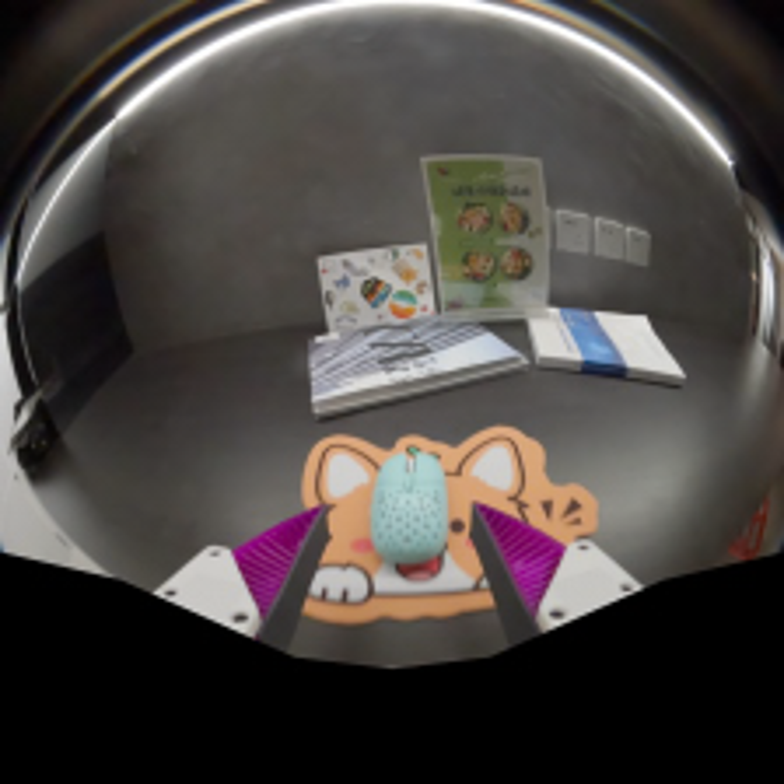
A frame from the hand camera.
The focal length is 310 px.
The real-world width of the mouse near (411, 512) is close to 5.3cm.
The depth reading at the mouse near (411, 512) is 20.1cm.
